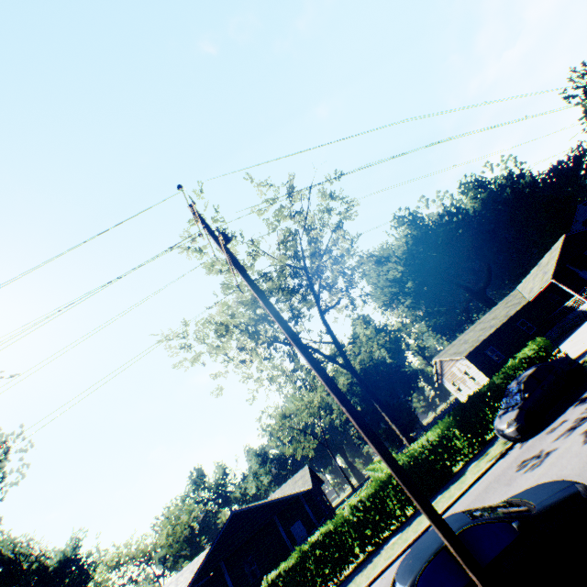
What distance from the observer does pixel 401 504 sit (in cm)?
1540

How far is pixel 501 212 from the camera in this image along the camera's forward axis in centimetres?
5900

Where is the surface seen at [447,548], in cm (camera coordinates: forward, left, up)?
(497, -260, -431)

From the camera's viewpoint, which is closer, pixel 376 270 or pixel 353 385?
pixel 353 385

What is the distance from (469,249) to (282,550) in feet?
179

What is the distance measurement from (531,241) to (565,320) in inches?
1489

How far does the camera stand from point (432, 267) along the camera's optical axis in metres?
59.9

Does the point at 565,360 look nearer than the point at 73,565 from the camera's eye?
Yes

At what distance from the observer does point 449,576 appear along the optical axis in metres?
4.72

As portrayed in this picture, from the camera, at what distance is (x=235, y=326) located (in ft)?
75.9

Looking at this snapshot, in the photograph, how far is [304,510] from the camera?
27188mm

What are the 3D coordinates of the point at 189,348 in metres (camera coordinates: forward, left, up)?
(22.52, 7.99, -4.19)

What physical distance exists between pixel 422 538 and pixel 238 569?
28985 mm

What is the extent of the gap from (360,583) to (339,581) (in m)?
4.09

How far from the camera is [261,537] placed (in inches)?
1052

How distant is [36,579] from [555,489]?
3573 inches

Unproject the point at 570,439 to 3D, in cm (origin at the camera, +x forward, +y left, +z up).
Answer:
(927, -876, -462)

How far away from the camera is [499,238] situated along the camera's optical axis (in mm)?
53844

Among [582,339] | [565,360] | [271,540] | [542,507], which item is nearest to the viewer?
[542,507]

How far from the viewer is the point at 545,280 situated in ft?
96.9

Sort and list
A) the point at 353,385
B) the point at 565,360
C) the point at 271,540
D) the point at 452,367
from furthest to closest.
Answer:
the point at 353,385 → the point at 452,367 → the point at 271,540 → the point at 565,360

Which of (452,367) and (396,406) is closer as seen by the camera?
(452,367)

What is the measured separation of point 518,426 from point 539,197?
77464 millimetres
